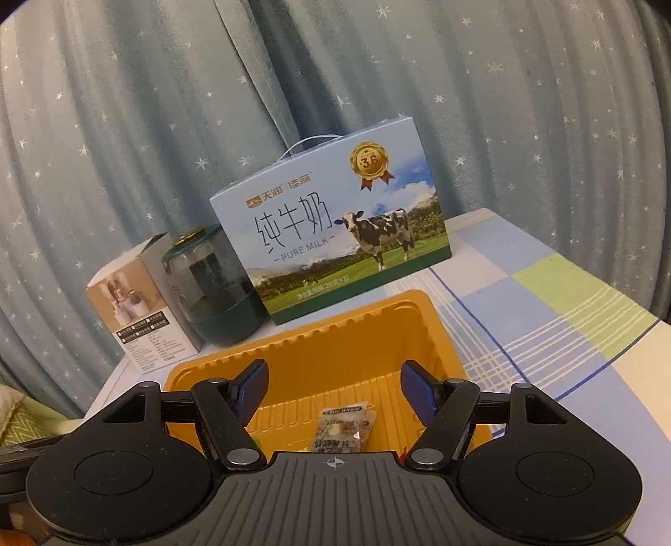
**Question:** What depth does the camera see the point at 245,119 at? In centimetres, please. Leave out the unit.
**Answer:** 44.6

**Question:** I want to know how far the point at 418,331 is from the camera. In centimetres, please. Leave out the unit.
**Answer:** 24.6

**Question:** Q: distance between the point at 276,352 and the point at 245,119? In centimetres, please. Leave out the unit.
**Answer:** 38.9

